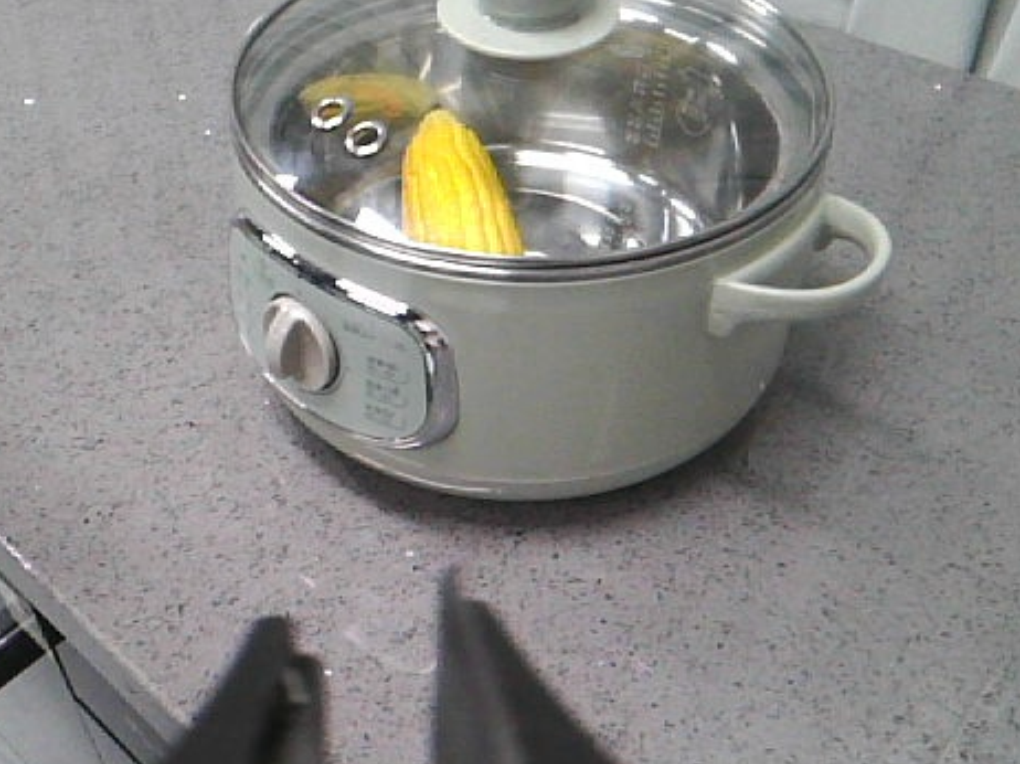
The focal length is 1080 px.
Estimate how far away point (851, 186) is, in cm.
61.4
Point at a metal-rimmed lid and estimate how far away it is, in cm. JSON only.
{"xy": [652, 122], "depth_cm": 49.0}
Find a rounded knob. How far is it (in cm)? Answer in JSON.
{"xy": [299, 347], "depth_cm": 41.2}
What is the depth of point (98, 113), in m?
0.707
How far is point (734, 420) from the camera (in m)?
0.446
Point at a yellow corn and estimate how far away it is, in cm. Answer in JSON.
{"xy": [455, 197], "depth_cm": 46.2}
